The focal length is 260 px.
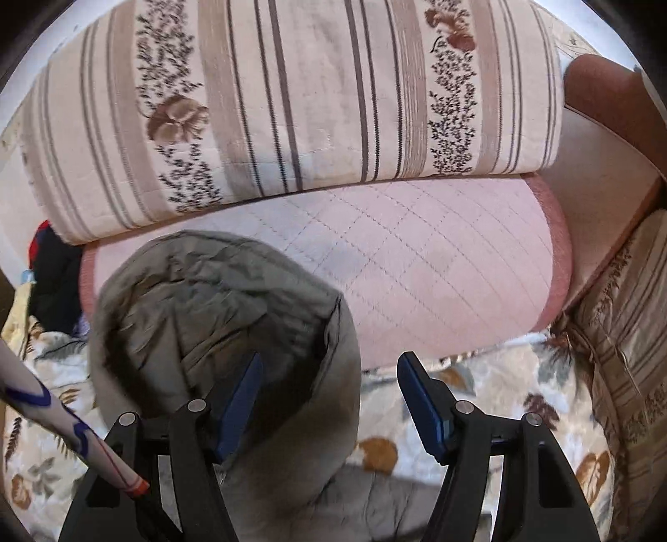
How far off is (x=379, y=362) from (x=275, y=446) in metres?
0.165

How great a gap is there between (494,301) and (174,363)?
1.158ft

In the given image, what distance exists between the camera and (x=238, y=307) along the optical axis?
177mm

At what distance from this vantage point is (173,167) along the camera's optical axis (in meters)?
0.192

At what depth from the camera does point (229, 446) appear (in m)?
0.065

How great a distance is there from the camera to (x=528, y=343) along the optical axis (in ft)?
0.998

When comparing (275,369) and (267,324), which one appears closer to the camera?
(267,324)

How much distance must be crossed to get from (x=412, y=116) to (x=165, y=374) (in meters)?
0.339

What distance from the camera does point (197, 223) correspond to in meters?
0.244

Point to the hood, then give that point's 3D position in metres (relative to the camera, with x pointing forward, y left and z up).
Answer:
(217,317), at (0.179, 0.085, -0.022)

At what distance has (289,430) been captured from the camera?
178 millimetres

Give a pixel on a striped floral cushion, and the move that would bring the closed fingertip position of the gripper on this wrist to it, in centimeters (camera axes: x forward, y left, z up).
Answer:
[292,104], offset (5.0, 3.4, 19.6)

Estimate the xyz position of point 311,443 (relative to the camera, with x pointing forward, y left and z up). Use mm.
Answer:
(182, 16, -128)

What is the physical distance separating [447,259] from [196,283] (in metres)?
0.238

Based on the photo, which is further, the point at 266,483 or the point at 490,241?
the point at 490,241

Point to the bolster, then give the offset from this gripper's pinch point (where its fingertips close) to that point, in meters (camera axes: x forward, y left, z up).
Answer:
(319,104), offset (0.054, 0.010, 0.198)

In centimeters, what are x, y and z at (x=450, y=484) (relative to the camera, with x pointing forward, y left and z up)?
(4.4, -2.9, -4.8)

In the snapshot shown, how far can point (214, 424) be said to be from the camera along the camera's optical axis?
0.066 metres

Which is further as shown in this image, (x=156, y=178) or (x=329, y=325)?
(x=156, y=178)

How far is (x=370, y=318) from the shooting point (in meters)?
0.262
